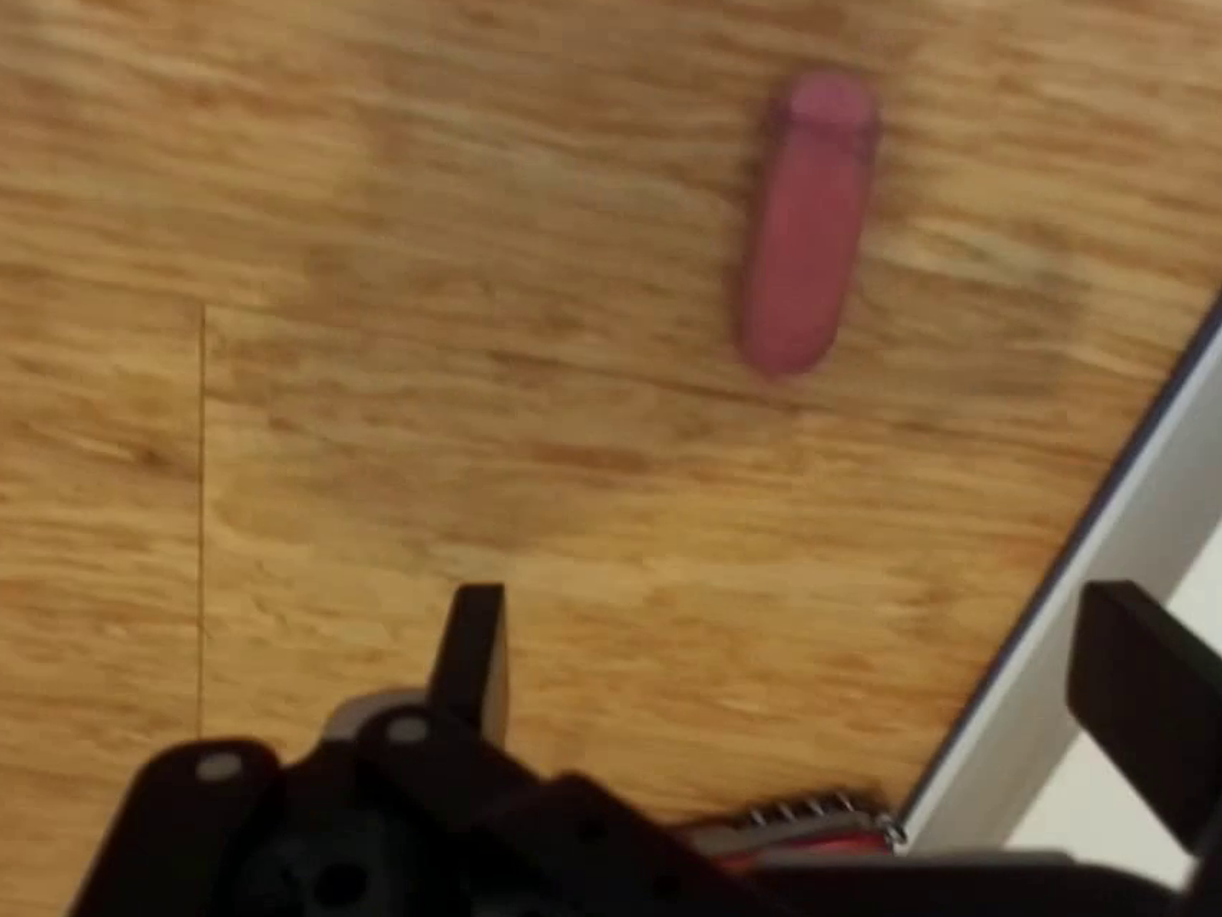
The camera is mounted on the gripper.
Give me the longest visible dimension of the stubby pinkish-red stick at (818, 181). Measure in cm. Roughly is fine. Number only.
6
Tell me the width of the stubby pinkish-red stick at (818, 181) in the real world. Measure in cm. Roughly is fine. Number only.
2
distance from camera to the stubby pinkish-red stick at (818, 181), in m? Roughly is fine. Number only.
0.20
